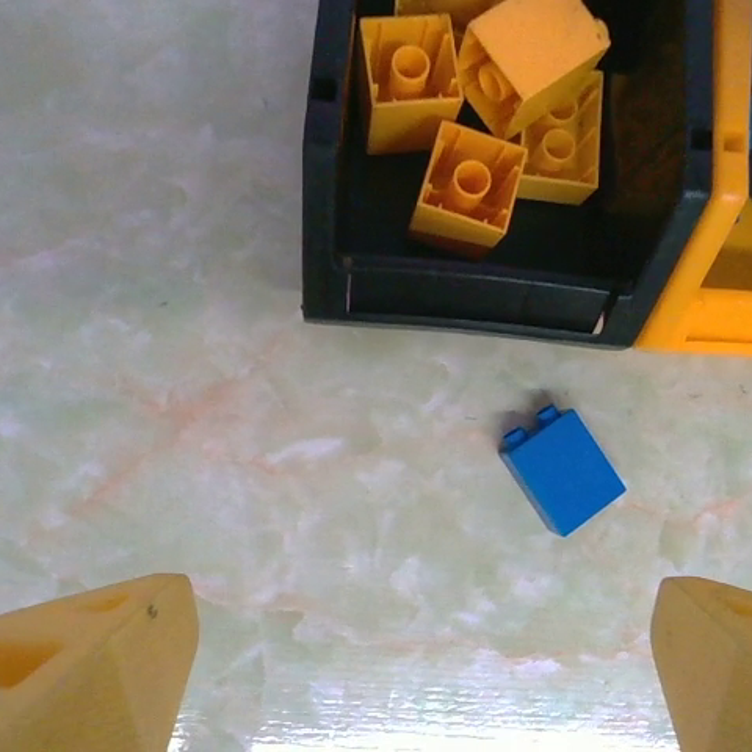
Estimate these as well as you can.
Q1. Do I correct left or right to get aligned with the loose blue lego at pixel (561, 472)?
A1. Right

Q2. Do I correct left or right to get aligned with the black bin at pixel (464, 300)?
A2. Right

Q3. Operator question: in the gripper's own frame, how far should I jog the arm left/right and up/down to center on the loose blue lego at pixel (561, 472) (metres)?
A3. 0.052 metres right, 0.074 metres down

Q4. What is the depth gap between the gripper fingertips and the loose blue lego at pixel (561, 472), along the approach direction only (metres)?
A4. 0.119 metres

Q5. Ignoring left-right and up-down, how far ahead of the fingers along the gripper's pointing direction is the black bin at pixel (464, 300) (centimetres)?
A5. 12.9 centimetres

